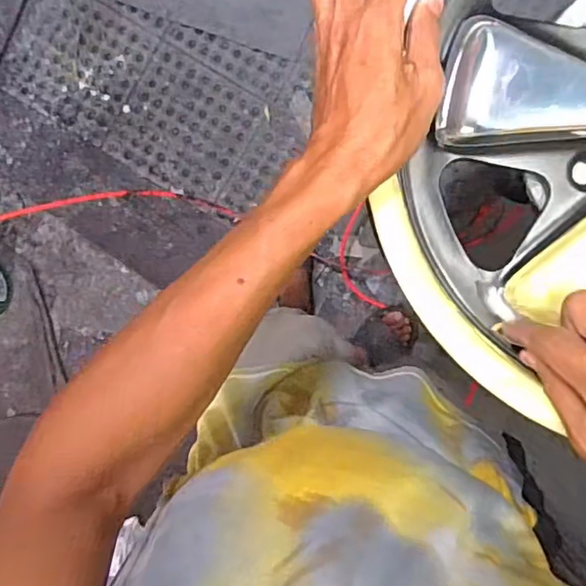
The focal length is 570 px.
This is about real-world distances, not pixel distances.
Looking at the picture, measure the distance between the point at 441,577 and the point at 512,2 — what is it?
1.303 feet

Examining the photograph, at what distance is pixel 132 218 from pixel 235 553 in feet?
3.689

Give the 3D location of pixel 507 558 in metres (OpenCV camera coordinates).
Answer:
(0.134, 0.164, 0.370)

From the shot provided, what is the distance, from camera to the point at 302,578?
0.893 feet

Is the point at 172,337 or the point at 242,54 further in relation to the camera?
the point at 242,54

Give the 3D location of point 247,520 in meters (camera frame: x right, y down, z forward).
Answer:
(-0.025, 0.121, 0.312)

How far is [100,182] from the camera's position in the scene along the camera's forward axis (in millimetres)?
1320

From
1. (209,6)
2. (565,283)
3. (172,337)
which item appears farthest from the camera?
(209,6)

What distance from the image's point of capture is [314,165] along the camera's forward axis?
330mm

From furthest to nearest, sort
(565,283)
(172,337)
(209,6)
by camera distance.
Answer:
(209,6) → (565,283) → (172,337)

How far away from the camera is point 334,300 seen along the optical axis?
4.333 feet

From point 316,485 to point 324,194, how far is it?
0.567 ft

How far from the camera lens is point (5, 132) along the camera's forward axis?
1.323 metres

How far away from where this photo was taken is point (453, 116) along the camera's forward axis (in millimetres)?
373

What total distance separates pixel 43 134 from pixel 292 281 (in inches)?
27.41

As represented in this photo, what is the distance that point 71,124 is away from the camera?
1.302 metres

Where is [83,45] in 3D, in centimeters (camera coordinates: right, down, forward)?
(-49.1, -58.0, 127.7)

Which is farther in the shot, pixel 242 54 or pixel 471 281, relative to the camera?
pixel 242 54

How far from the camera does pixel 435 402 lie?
2.105 ft

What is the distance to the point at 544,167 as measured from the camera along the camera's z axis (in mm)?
375

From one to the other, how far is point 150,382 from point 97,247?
1117 mm

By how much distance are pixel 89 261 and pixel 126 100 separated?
1.285 feet
